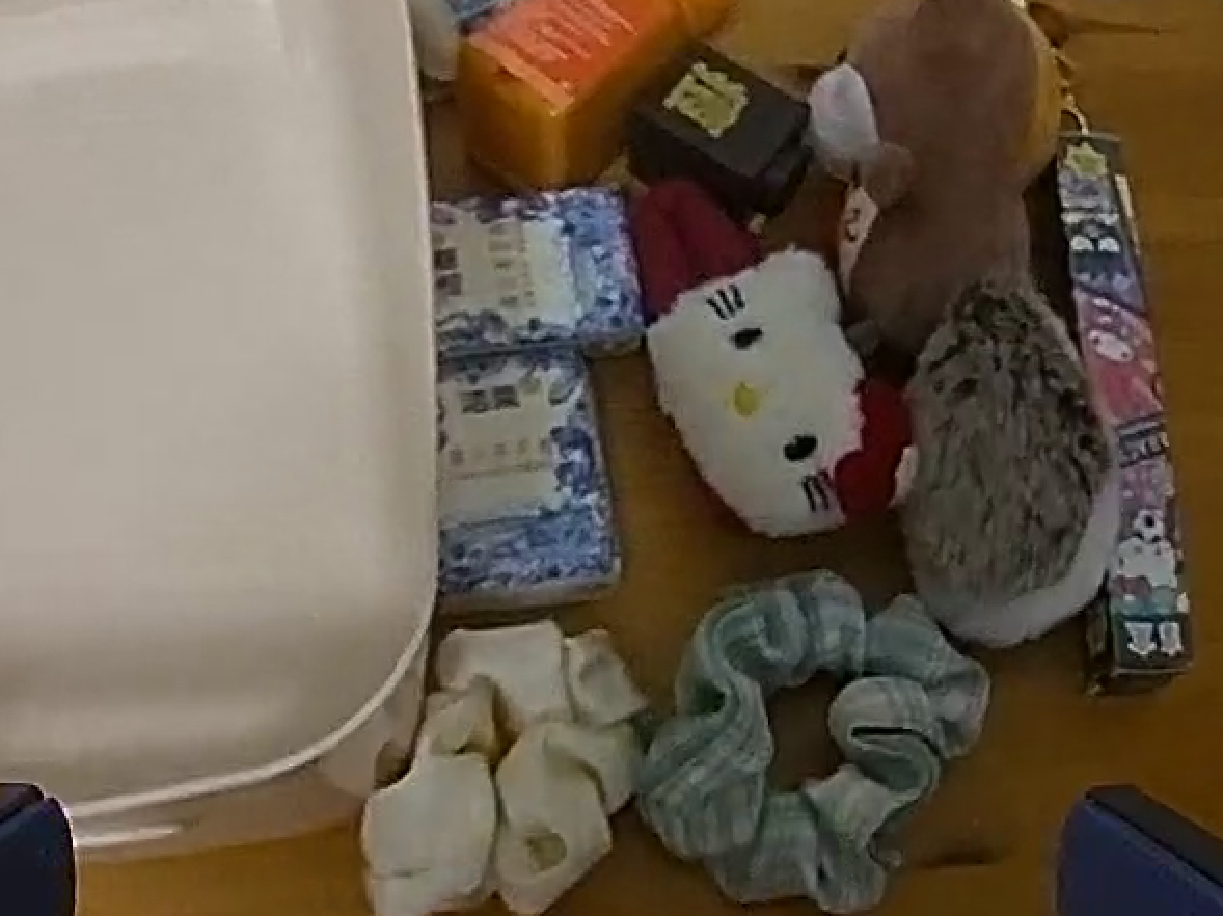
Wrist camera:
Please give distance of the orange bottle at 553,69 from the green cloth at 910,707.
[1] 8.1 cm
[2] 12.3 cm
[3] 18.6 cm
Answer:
3
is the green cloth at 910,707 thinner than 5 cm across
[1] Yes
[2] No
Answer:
2
